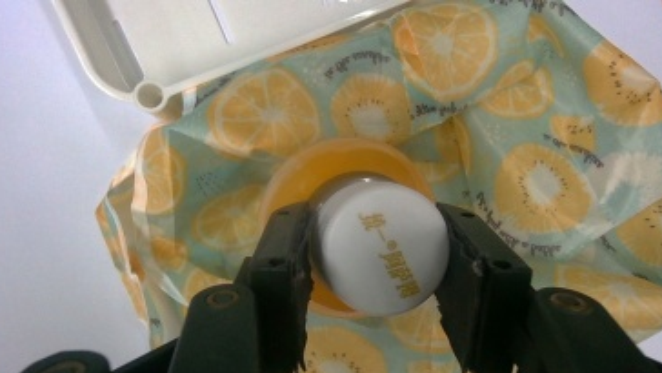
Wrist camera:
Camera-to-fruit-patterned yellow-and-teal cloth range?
about 20.8 cm
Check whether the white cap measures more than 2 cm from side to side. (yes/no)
yes
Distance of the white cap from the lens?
about 9.0 cm
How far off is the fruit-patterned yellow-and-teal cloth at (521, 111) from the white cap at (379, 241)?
about 16.1 cm
